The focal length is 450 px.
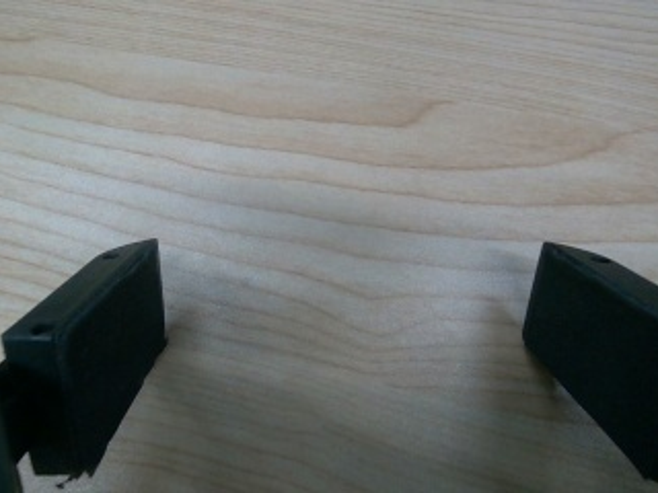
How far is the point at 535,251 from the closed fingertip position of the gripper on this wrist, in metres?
0.050

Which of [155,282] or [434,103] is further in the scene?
[434,103]

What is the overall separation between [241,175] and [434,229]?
0.172 ft

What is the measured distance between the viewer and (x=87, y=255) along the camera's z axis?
0.106 metres

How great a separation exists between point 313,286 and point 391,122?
56 millimetres

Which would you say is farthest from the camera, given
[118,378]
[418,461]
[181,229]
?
[181,229]

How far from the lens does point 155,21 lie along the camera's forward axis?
0.485 feet

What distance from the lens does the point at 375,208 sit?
0.383ft

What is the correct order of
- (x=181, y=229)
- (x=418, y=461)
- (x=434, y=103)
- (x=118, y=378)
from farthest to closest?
1. (x=434, y=103)
2. (x=181, y=229)
3. (x=418, y=461)
4. (x=118, y=378)

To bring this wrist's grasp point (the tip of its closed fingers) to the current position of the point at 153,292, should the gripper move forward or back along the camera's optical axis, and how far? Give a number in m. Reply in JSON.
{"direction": "back", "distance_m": 0.031}

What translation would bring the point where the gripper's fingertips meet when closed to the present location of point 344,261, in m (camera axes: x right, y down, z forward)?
(0.002, -0.003, -0.003)

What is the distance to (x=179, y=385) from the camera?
94 mm

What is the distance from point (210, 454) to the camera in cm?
8.8

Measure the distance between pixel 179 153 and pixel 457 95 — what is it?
8.4 cm

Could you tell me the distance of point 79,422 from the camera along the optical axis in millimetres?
59

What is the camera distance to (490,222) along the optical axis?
11.6 centimetres

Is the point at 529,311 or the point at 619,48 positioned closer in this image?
the point at 529,311

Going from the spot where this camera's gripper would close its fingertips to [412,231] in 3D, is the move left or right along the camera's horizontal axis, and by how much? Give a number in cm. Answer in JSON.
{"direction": "right", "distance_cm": 1.9}

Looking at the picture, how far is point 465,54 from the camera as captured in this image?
0.146 m

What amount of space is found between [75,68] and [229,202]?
74mm

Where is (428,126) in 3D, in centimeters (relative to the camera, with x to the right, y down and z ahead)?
(2.9, -3.5, 13.1)

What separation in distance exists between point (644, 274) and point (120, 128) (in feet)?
0.469

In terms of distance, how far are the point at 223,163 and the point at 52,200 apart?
0.151ft

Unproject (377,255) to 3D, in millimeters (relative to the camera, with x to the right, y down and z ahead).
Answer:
(12, 2, 111)

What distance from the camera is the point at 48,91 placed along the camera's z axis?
0.430 ft

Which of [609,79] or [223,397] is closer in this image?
[223,397]

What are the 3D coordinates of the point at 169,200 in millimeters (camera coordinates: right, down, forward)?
(-42, -12, 115)
